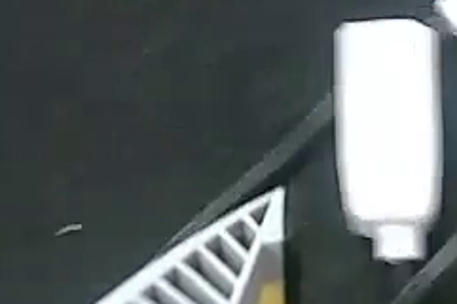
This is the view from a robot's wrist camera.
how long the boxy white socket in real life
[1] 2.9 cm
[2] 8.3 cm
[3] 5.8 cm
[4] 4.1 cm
[3] 5.8 cm
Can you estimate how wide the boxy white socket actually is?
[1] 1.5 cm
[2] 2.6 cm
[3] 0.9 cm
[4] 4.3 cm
[2] 2.6 cm
